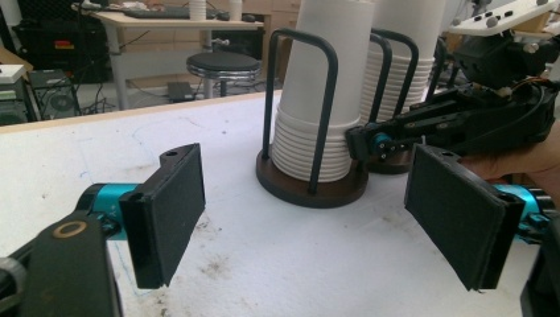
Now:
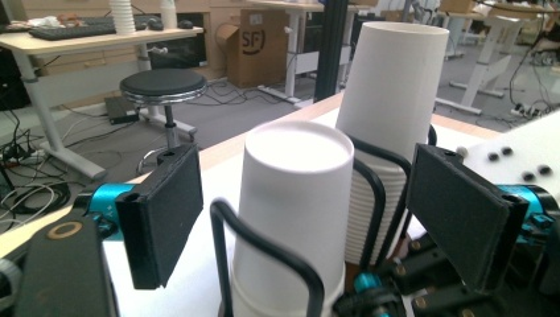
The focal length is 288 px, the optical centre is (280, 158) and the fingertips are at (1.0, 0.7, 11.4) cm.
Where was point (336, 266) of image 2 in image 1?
[352, 111]
